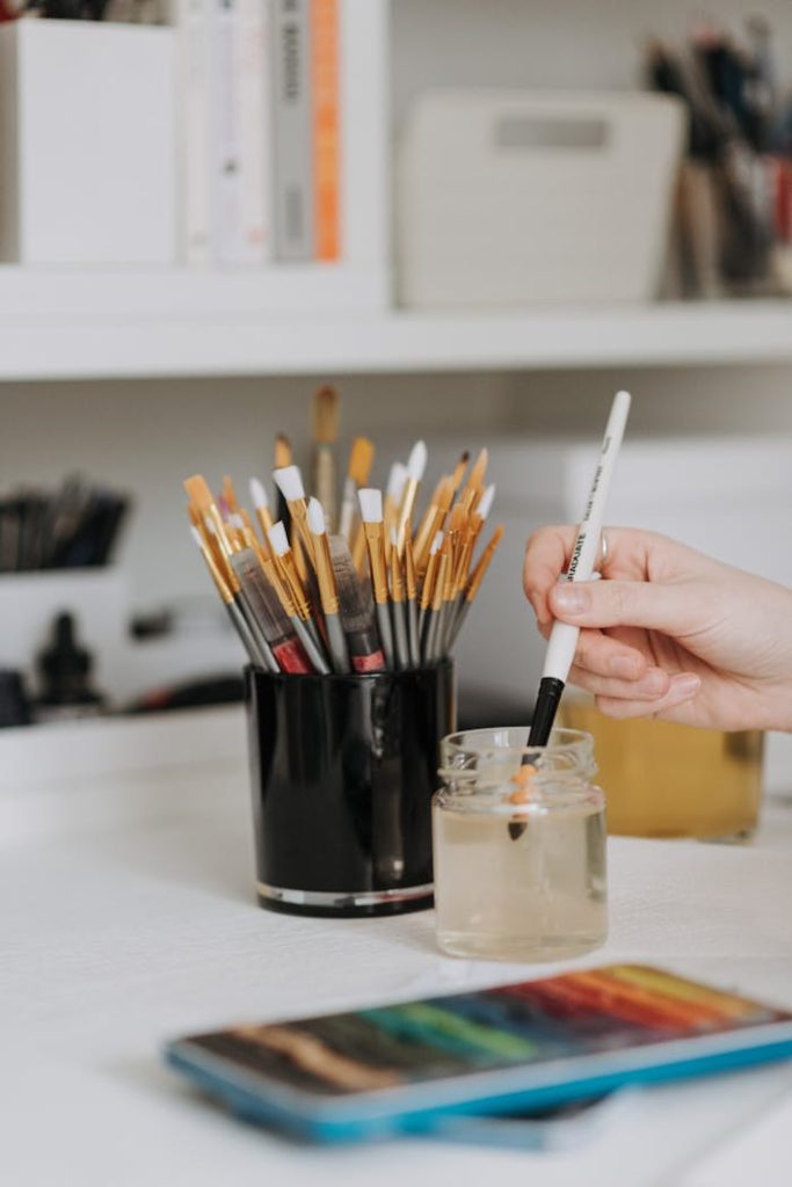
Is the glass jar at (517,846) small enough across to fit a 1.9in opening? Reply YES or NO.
NO
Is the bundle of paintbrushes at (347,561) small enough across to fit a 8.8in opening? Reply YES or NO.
YES
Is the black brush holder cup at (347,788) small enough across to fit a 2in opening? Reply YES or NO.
NO
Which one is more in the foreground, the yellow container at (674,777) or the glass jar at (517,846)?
the glass jar
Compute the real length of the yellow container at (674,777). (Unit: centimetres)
Best guess, 10.8cm.
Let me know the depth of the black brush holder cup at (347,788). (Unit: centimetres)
131.8cm, roughly.
